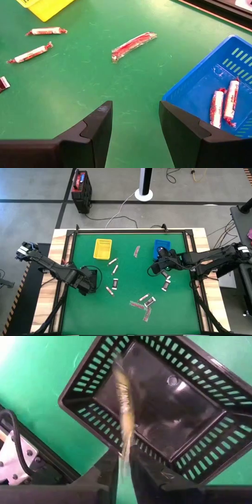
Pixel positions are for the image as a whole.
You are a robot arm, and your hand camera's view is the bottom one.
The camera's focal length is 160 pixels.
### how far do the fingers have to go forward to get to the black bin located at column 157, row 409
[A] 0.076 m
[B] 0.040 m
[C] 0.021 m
[A]

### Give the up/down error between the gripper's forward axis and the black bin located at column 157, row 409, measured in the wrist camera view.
0.012 m up

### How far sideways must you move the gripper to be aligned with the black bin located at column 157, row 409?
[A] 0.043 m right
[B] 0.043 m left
[A]

